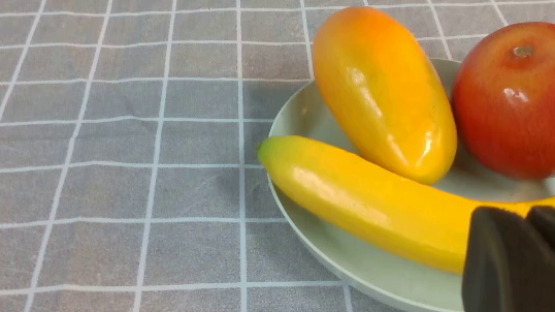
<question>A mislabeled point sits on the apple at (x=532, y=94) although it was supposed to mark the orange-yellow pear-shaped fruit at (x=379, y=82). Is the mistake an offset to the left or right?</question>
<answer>right</answer>
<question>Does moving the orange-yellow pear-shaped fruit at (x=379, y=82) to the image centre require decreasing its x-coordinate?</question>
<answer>yes</answer>
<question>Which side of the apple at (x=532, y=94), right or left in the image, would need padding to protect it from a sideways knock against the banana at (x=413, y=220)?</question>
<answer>left</answer>
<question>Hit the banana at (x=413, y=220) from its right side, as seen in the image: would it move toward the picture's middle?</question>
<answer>yes</answer>
